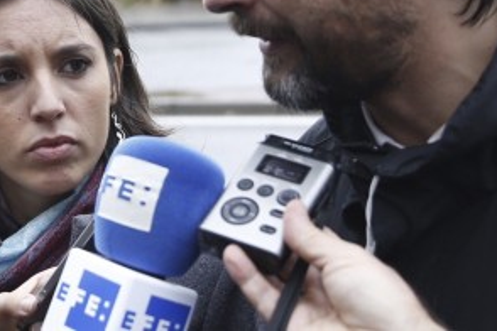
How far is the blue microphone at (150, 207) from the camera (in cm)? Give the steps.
Edges: (179, 142), (130, 268)
Real span across the view ≈ 16.8 cm
Span in pixels = √((179 − 130)² + (268 − 142)²) = 135 px
Focal length ≈ 1170 px
Depth = focal length × real span / span in pixels = 1170 × 16.8 / 135 = 145.6 cm
